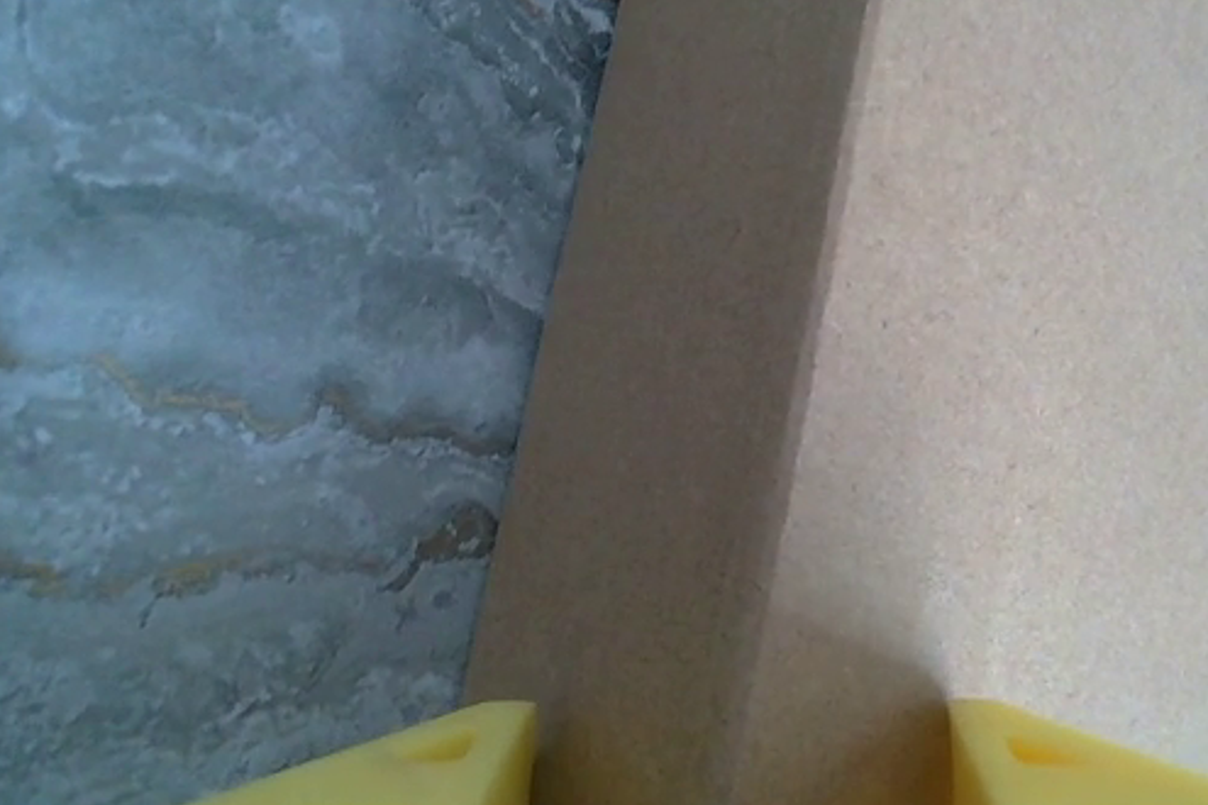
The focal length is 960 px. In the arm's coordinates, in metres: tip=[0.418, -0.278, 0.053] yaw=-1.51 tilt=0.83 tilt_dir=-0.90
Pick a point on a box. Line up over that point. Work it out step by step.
Box: pixel (1079, 303)
Going straight down, the gripper lands at: (735, 759)
Gap right in the image ~ 0.041 m
Gap up in the image ~ 0.046 m
Image right, in the arm's axes = (cos(yaw), sin(yaw)) = (cos(-1.51), sin(-1.51)) = (0.061, -0.998)
Image up, in the arm's axes = (-sin(yaw), cos(yaw)) = (0.998, 0.061)
Move = gap right * image right + gap up * image up = 0.041 * (0.061, -0.998) + 0.046 * (0.998, 0.061) = (0.048, -0.038) m
Goal = tip + move = (0.418, -0.278) + (0.048, -0.038) = (0.466, -0.316) m
Length of the move = sqrt(0.048**2 + (-0.038)**2) = 0.061 m
Already lined up (within 0.02 m)? 0.061 >= 0.02, so no
